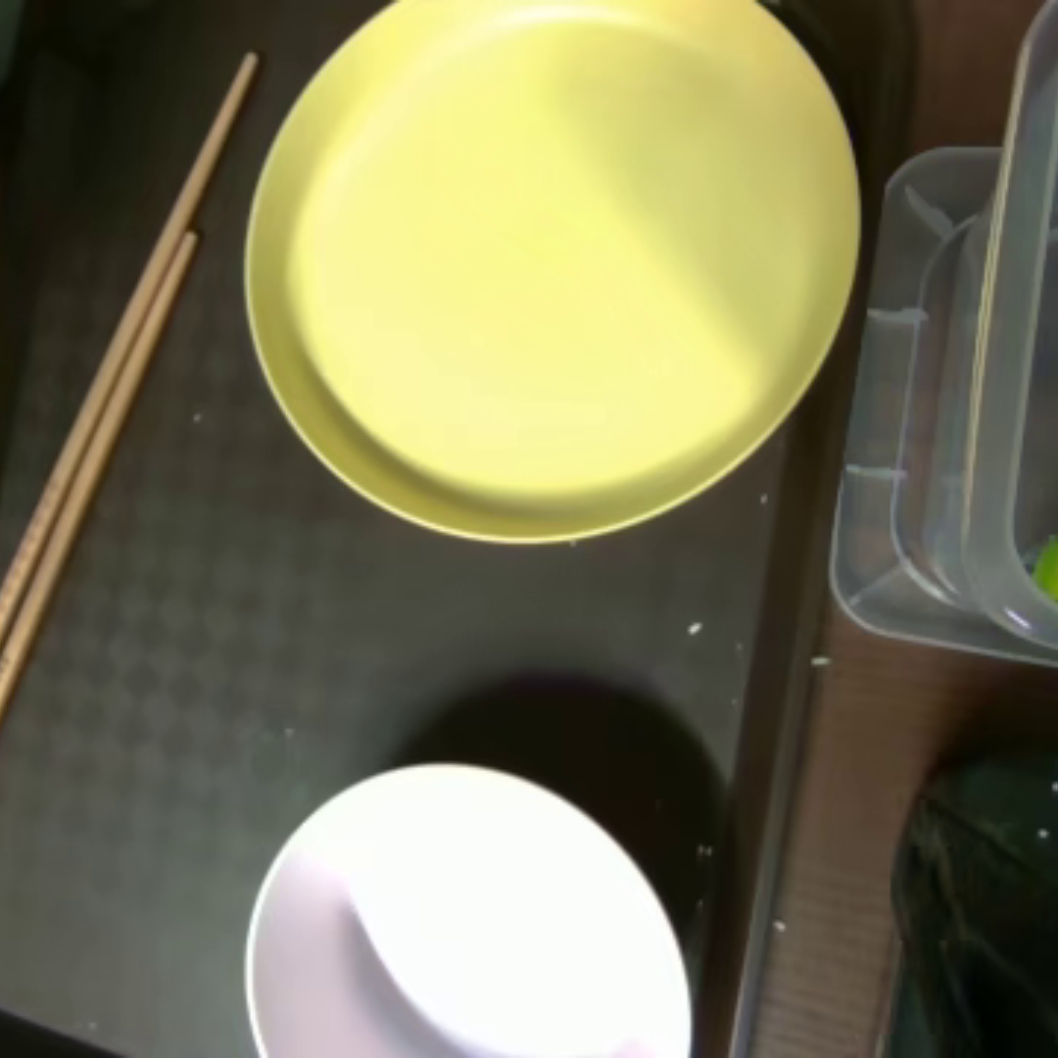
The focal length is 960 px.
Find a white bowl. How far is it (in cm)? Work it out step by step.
Pixel: (462, 936)
Endpoints: (254, 911), (662, 911)
Span in the image = 662 - 254 = 408 px
Real span ≈ 11.3 cm
Depth = focal length * real span / span in the image = 960 * 11.3 / 408 = 26.6 cm
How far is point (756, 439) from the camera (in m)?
0.269
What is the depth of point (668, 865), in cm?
28.0
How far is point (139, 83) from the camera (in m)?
0.355
